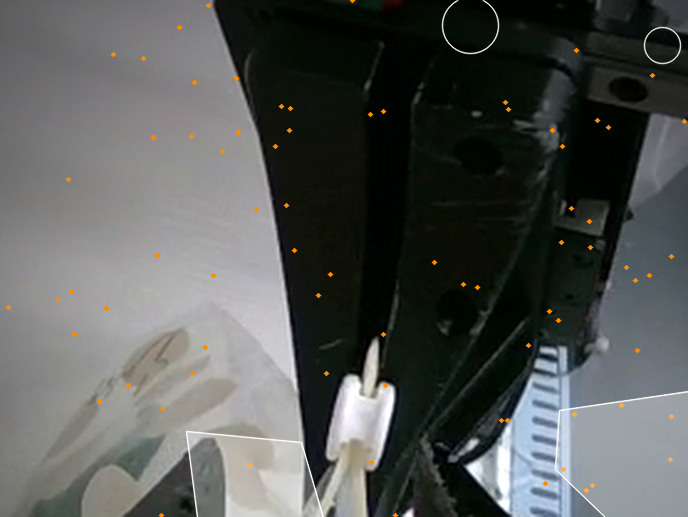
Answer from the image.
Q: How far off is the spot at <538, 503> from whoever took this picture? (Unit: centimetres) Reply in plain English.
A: Maybe 54.1 cm.
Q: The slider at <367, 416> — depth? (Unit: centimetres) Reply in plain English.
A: Looks like 18.4 cm.
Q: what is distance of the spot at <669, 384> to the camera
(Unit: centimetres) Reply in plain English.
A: 62.7 cm.
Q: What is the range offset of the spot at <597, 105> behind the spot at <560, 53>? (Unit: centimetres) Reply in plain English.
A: It's 3.6 cm farther away.
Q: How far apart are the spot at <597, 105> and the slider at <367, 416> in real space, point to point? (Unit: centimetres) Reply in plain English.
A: I get 7.4 cm.
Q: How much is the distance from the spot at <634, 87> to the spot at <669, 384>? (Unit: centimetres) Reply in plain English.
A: About 49.9 cm, straight-line.
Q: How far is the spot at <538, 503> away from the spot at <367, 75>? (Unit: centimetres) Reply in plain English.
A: Looks like 43.0 cm.
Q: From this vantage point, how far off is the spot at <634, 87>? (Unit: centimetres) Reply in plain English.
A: Estimated at 16.8 cm.
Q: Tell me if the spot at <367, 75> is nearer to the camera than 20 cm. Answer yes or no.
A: Yes.
